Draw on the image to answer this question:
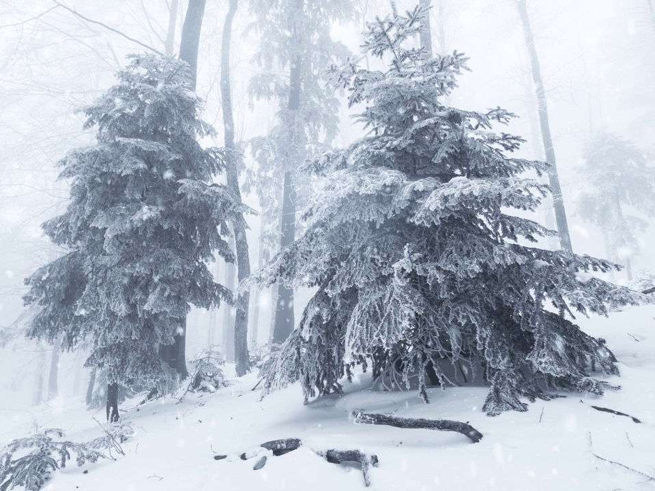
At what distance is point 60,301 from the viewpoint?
20.1 feet

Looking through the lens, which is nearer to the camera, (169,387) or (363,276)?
(363,276)

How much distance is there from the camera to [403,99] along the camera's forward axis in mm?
4670

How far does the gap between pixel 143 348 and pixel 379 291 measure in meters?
4.24

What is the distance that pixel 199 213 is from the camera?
6613mm

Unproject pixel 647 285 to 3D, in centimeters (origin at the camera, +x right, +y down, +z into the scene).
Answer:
(720, 91, 961)

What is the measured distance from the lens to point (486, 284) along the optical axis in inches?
161

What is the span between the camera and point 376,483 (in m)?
2.72

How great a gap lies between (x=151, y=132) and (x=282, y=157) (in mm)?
6227

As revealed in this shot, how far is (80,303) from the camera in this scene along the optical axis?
220 inches

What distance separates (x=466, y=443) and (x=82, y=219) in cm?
619

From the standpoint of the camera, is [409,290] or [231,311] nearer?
[409,290]

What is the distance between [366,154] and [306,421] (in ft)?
10.3

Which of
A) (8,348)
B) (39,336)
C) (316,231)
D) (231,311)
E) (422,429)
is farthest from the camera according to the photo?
(8,348)

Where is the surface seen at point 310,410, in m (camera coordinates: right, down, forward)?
(-0.22, 2.00, 4.67)

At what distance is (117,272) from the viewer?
18.6 feet

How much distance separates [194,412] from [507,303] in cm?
489

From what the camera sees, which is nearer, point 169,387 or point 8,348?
point 169,387

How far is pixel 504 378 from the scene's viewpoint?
384 cm

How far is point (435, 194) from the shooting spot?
136 inches

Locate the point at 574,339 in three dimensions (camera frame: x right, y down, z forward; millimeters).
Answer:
(2366, 914, 4013)

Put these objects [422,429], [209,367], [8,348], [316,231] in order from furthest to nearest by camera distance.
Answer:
1. [8,348]
2. [209,367]
3. [316,231]
4. [422,429]

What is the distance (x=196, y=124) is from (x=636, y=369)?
23.5 feet
